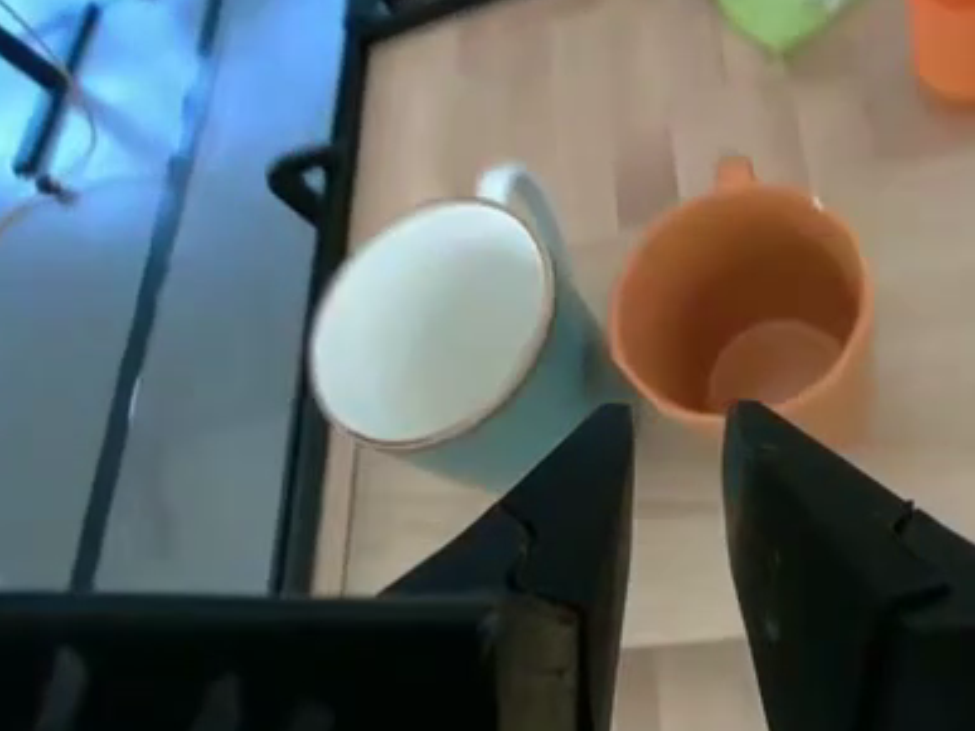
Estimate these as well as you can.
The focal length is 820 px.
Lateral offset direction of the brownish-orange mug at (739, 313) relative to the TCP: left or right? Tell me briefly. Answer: From what I can see, right.
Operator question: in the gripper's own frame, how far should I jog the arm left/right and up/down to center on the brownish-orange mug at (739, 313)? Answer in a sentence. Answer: You'd move 44 mm right and 66 mm down.
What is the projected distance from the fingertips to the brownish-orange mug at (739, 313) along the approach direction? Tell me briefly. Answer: About 217 mm.
